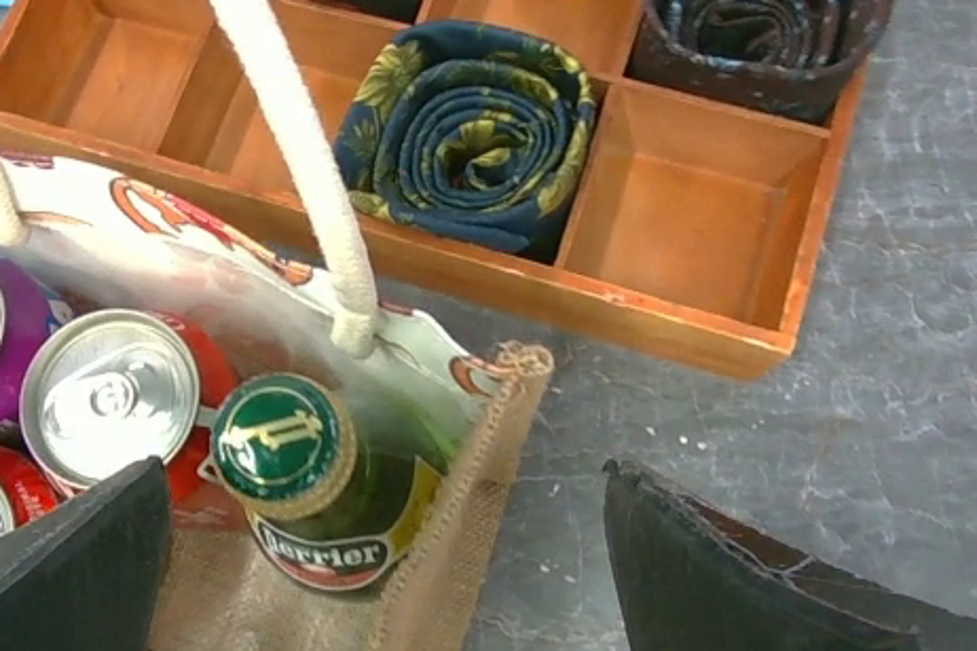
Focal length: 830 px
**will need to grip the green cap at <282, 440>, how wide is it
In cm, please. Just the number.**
2.7

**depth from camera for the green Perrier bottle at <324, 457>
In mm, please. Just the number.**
155

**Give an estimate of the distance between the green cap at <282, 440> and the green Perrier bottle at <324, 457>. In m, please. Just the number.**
0.009

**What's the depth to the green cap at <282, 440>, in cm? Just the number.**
15.5

